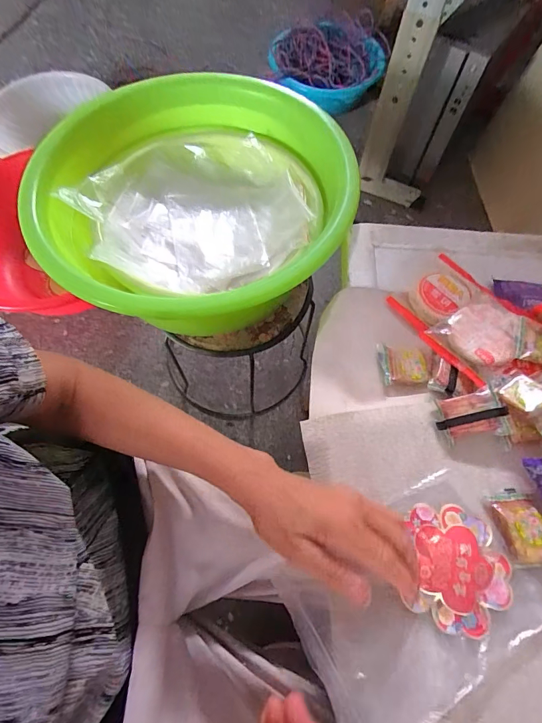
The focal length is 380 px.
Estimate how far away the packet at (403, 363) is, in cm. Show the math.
Opposite edges: (378, 365), (429, 365)
Actual size ~ 5.9 cm
Size in the image = 429 - 378 = 51 px
Distance = focal length * actual size / size in the image = 380 * 5.9 / 51 = 44.0 cm
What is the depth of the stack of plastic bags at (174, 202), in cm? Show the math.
Opposite edges: (55, 195), (320, 195)
Actual size ~ 43.0 cm
Size in the image = 320 - 55 = 265 px
Distance = focal length * actual size / size in the image = 380 * 43.0 / 265 = 61.7 cm
